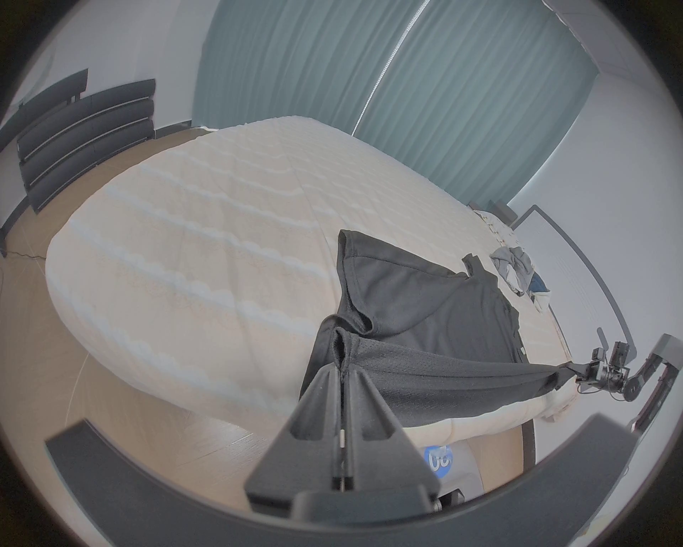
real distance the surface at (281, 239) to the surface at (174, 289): 14.4 cm
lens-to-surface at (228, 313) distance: 15.7 cm
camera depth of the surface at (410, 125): 120.1 cm
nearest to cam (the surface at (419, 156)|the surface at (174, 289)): the surface at (174, 289)
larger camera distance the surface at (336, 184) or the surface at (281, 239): the surface at (336, 184)
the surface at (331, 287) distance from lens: 22.8 cm
